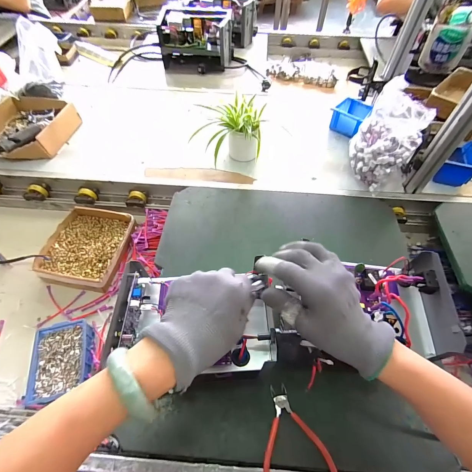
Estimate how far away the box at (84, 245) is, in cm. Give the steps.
Opposite edges: (47, 239), (126, 255)
Physical size ≈ 21.2 cm
Size in the image = sqrt((126 - 47)^2 + (255 - 239)^2) = 81 px
Focal length ≈ 270 px
Distance from the camera = focal length * physical size / size in the image = 270 * 21.2 / 81 = 70.7 cm
